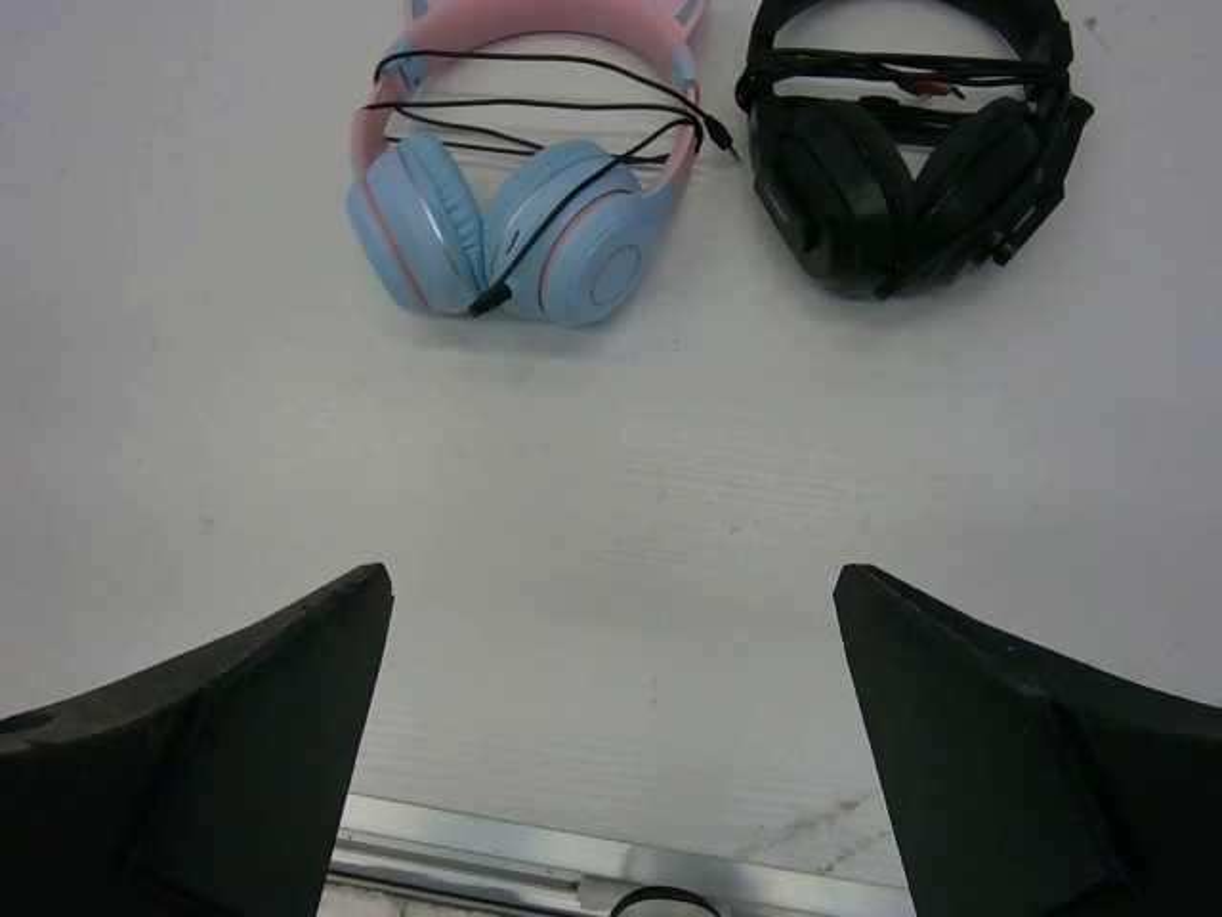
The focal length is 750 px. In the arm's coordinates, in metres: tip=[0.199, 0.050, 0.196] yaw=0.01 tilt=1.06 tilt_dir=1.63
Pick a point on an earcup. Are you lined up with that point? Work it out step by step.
Earcup: at (440, 176)
Spot straight below the gripper: (658, 611)
Gap right in the picture ≈ -0.090 m
Gap up in the picture ≈ 0.187 m
Picture right, in the arm's axes = (cos(yaw), sin(yaw)) = (cos(0.01), sin(0.01)) = (1.000, 0.010)
Picture up, in the arm's axes = (-sin(yaw), cos(yaw)) = (-0.010, 1.000)
Move = gap right * picture right + gap up * picture up = -0.090 * (1.000, 0.010) + 0.187 * (-0.010, 1.000) = (-0.092, 0.186) m
New position = tip + move = (0.199, 0.050) + (-0.092, 0.186) = (0.107, 0.236) m
Length of the move = sqrt((-0.092)^2 + 0.186^2) = 0.208 m
Lined up (within 0.02 m)? 0.208 >= 0.02, so no
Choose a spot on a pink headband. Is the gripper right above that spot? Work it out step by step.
Pink headband: at (646, 27)
Spot straight below the gripper: (658, 611)
Gap right in the picture ≈ 0.000 m
Gap up in the picture ≈ 0.308 m
Picture right, in the arm's axes = (cos(yaw), sin(yaw)) = (cos(0.01), sin(0.01)) = (1.000, 0.010)
Picture up, in the arm's axes = (-sin(yaw), cos(yaw)) = (-0.010, 1.000)
Move = gap right * picture right + gap up * picture up = 0.000 * (1.000, 0.010) + 0.308 * (-0.010, 1.000) = (-0.003, 0.308) m
New position = tip + move = (0.199, 0.050) + (-0.003, 0.308) = (0.196, 0.358) m
Length of the move = sqrt((-0.003)^2 + 0.308^2) = 0.308 m
Lined up (within 0.02 m)? 0.308 >= 0.02, so no
